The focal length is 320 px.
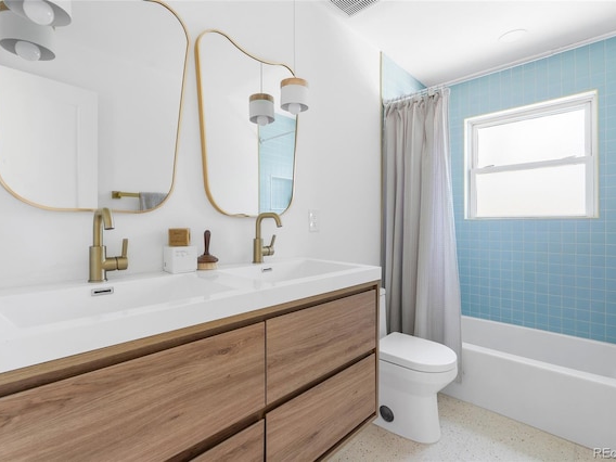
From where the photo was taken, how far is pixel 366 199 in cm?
228

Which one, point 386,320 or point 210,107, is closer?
point 210,107

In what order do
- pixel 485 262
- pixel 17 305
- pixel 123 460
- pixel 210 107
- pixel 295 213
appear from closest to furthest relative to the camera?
pixel 123 460
pixel 17 305
pixel 210 107
pixel 295 213
pixel 485 262

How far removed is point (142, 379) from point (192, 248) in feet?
1.96

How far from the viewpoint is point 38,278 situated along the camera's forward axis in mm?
976

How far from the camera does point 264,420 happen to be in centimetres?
92

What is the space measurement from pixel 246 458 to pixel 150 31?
1.46 metres

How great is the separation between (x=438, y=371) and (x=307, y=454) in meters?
0.85

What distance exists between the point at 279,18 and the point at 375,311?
155cm

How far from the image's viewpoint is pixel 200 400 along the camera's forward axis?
2.52 feet

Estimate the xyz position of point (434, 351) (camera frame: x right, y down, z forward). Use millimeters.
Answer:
(704, 672, 1756)

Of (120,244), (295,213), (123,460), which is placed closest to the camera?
(123,460)

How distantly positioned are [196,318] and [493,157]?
285cm

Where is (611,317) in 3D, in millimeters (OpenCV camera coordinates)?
(2081, 591, 2133)

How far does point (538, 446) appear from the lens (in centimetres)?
160

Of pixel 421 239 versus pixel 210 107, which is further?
pixel 421 239

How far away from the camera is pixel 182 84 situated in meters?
1.29

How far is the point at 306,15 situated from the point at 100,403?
2.00 metres

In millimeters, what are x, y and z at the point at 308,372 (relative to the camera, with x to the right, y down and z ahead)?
(3, 461, 1041)

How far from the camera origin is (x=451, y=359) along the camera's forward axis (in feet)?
5.48

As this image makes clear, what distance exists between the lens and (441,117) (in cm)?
208

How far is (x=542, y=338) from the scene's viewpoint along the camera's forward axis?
2345 mm

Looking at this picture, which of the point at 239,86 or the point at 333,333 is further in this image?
the point at 239,86
